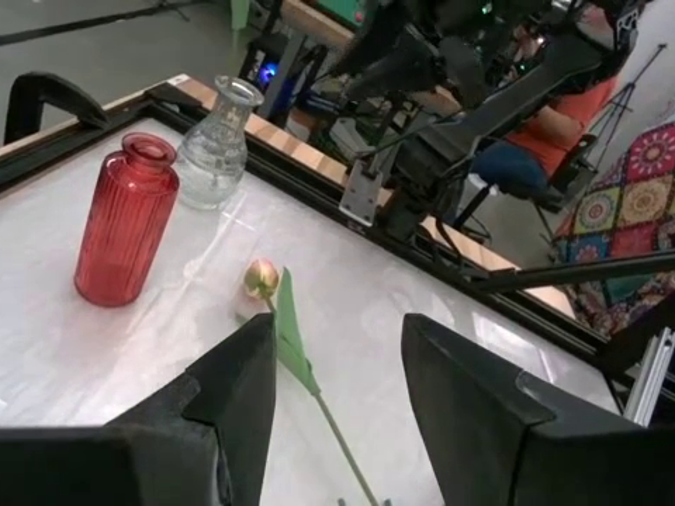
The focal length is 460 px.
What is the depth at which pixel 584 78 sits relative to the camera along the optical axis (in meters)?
0.607

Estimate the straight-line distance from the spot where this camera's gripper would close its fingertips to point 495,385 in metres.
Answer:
0.045

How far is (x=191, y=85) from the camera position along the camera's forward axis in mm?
700

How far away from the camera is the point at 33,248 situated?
342 mm

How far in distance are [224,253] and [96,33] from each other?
9.580ft

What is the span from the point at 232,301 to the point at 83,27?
3011 millimetres

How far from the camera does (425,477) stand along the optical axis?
37.8 cm

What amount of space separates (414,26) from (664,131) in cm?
330.0

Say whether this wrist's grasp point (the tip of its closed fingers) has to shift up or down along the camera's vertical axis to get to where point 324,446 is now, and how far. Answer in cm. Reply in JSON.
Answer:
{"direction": "down", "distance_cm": 12.9}

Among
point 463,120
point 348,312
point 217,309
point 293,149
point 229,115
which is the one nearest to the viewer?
point 217,309

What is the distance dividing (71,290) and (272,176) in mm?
323

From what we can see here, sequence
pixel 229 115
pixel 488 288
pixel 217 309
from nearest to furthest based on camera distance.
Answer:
pixel 217 309, pixel 229 115, pixel 488 288

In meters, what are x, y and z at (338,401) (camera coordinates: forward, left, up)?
(0.390, 0.000, -0.127)

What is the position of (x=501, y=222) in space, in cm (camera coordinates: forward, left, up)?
(341.4, -117.8, 21.9)

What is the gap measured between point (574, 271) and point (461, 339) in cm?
58.5

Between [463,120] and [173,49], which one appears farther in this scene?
[173,49]

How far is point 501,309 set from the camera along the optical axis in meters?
0.650

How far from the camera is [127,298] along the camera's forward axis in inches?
13.51

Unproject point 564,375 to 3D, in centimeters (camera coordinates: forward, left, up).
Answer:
(61.7, -29.5, -16.1)

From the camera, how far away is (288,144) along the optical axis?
2.381ft

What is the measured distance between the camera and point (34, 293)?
1.032 feet

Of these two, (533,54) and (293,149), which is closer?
(533,54)

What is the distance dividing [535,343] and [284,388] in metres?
0.412

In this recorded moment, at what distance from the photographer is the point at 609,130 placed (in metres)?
4.584

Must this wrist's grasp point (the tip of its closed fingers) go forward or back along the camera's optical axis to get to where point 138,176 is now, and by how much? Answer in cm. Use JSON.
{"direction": "forward", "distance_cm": 17.6}

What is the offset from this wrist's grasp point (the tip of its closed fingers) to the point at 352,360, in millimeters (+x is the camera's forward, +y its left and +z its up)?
(325, -12, -82)

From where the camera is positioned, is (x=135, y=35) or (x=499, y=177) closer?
(x=499, y=177)
